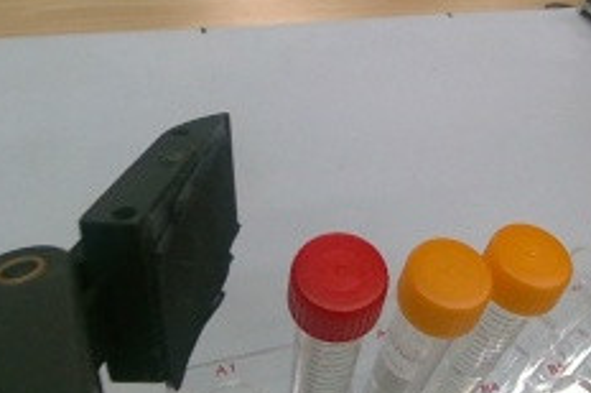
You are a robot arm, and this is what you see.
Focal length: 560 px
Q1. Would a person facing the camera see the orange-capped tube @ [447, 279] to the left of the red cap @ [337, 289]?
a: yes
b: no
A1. a

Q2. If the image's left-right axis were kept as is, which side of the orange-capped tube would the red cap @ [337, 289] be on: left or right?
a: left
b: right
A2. a

